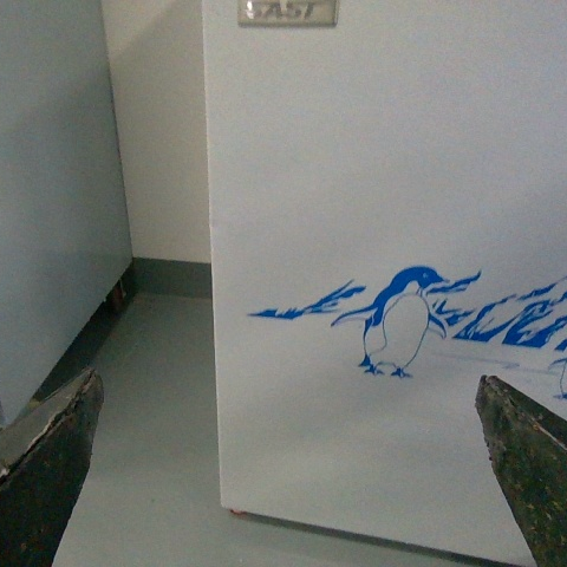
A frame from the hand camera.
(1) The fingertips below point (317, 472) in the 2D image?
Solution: No.
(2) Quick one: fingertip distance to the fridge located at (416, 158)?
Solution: 29.3 cm.
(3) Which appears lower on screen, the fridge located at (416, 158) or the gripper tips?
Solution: The gripper tips.
